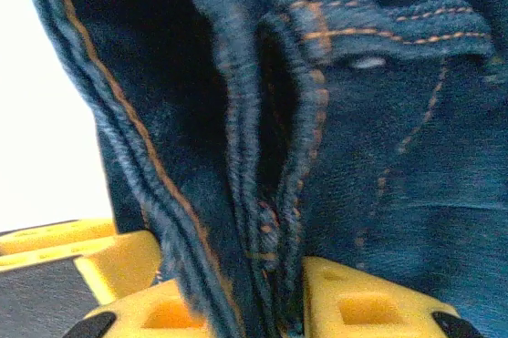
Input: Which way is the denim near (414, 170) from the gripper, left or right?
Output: right
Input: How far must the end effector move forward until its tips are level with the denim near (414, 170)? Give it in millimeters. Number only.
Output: 24
